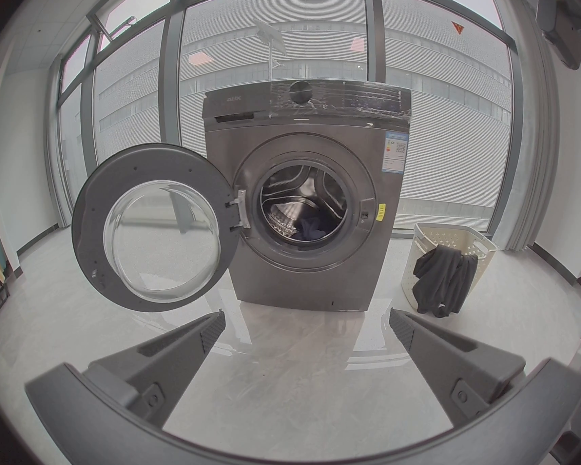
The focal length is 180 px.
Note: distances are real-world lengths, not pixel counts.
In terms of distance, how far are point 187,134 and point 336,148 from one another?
1.33m

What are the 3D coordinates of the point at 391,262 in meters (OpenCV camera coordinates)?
(0.634, 0.197, 1.006)

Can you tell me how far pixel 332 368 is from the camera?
51.1 centimetres

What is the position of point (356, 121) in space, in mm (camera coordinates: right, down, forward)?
(165, -281, 376)

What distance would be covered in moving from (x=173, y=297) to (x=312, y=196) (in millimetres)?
609

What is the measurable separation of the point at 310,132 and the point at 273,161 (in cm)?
13.1

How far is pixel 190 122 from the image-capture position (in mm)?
1131

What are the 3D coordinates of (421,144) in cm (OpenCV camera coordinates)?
(94.5, -63.5, 98.3)

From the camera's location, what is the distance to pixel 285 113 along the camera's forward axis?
39.5cm

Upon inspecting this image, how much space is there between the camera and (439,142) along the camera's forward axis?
3.097ft

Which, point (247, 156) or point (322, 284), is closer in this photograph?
point (247, 156)

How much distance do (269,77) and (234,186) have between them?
97.5 cm

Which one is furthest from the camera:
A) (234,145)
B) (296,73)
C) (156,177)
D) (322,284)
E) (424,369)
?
(296,73)

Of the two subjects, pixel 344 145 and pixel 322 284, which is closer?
pixel 344 145

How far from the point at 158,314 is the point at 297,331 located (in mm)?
658

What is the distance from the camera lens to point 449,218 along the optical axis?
47.28 inches

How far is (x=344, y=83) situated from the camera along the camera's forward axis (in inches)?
13.37

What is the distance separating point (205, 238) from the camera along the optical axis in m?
0.43

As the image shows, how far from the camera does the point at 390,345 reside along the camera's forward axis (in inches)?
21.74

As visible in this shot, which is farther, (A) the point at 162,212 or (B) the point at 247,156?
(B) the point at 247,156

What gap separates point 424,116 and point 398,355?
1.45 metres

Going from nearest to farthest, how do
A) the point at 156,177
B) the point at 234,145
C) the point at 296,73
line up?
the point at 156,177, the point at 234,145, the point at 296,73

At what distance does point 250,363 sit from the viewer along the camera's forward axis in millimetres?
540
